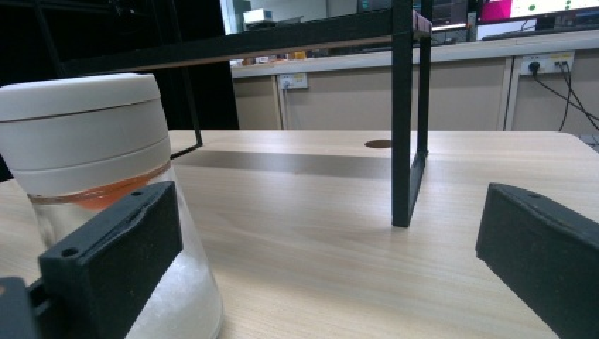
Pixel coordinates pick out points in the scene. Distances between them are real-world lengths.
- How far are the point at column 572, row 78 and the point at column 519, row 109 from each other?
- 22.5 cm.
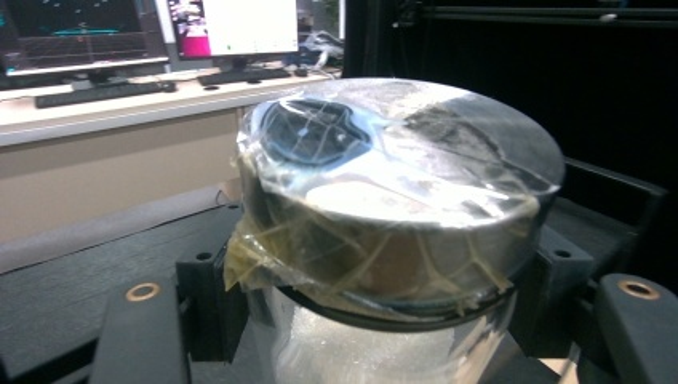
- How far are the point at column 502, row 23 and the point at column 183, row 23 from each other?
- 140.1 cm.
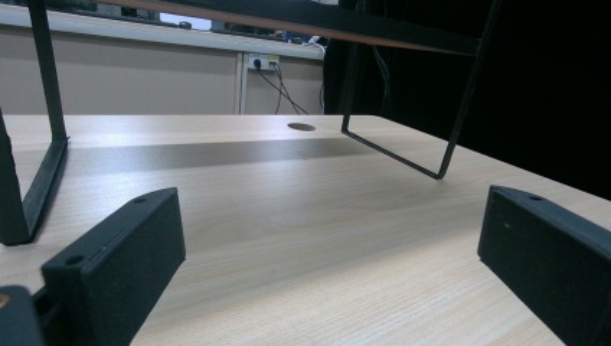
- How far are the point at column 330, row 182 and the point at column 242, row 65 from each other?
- 150.3 cm.
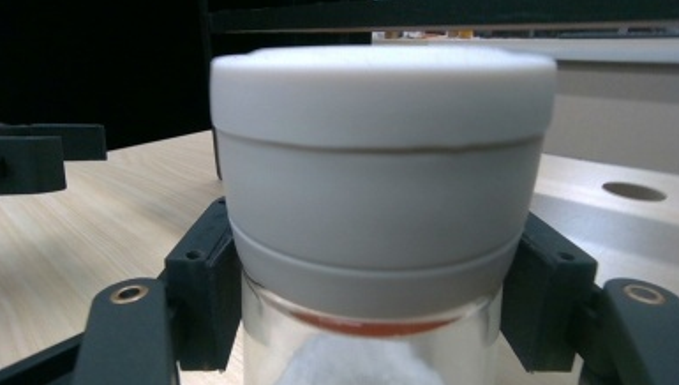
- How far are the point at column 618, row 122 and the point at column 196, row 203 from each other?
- 157.1 cm.
